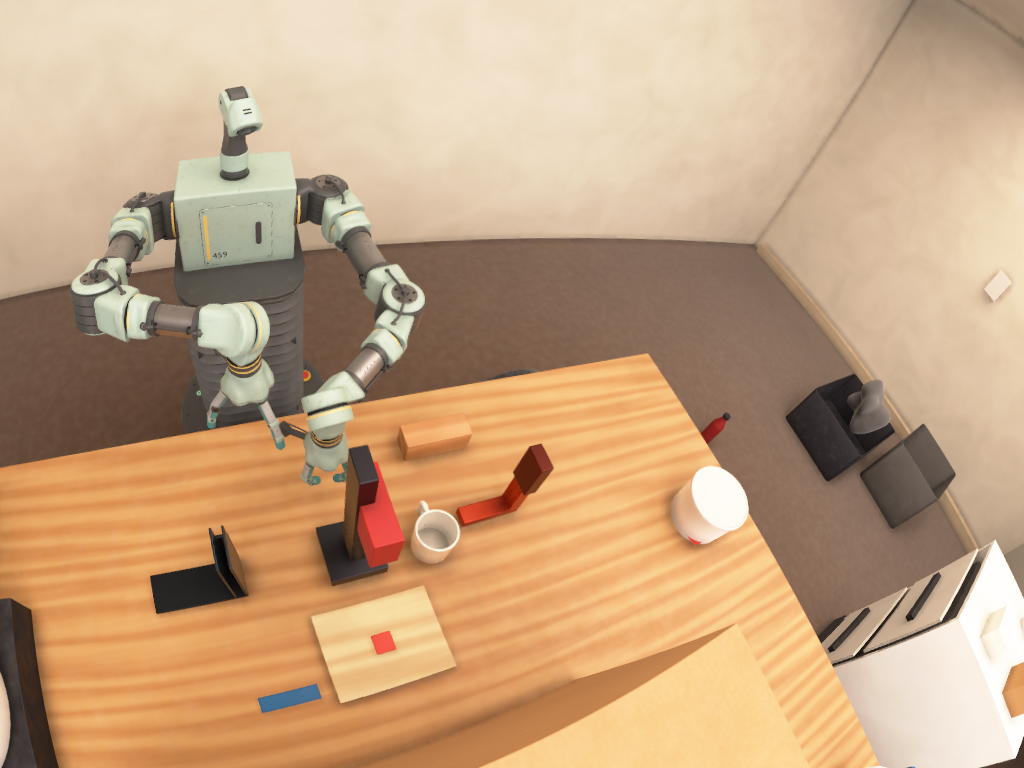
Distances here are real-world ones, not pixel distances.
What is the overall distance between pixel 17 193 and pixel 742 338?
421.3 centimetres

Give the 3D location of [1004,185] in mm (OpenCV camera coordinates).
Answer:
(3427, -1381, 2250)

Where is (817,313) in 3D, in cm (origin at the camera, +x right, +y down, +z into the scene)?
(259.3, -59.8, 385.3)

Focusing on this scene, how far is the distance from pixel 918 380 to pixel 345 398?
416.2 cm

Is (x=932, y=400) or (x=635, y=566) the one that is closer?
(x=635, y=566)

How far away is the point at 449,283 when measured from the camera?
8.876 ft

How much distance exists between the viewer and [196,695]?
71.0cm

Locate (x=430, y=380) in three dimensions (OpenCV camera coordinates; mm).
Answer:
(-360, -15, 2275)

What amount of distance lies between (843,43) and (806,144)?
96.2 cm

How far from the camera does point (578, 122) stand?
2573 millimetres

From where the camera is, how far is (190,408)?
5.095ft

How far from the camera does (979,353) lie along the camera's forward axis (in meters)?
2.684

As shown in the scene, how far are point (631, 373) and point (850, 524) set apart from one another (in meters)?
2.083

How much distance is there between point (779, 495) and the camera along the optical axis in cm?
250.5

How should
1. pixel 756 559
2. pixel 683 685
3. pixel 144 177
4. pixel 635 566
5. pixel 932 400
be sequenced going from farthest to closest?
pixel 932 400, pixel 144 177, pixel 756 559, pixel 635 566, pixel 683 685

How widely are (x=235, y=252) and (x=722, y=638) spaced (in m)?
1.191

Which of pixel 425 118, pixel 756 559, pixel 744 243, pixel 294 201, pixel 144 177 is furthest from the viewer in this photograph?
pixel 744 243

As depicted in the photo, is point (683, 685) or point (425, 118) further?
point (425, 118)

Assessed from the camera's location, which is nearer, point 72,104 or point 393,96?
point 72,104

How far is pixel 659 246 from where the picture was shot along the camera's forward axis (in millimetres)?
3689

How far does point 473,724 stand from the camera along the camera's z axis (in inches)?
33.42

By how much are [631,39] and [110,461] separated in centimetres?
279.0

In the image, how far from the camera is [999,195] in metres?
2.306
